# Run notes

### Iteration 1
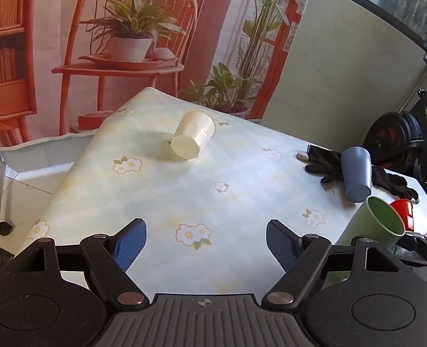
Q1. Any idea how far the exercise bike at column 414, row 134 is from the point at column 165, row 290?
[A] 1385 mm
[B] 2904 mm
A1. A

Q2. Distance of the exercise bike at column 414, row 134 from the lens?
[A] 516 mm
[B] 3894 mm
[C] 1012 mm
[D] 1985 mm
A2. C

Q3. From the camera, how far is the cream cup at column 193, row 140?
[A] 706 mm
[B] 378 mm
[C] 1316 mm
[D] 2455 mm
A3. B


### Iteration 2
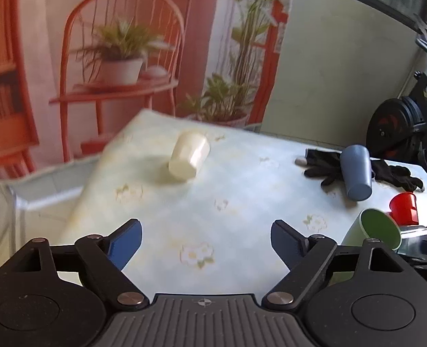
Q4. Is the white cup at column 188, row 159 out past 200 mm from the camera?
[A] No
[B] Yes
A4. B

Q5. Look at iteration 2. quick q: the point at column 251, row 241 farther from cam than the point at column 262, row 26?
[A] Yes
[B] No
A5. B

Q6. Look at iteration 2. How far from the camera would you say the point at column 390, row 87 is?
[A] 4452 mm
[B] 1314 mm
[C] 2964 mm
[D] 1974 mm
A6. B

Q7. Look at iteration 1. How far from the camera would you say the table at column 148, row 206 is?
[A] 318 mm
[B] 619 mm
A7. A

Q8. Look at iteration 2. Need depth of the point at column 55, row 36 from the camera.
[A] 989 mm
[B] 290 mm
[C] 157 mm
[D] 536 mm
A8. D

